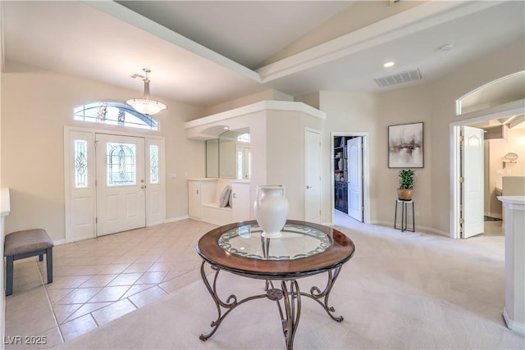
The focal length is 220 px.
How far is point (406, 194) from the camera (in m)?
4.39
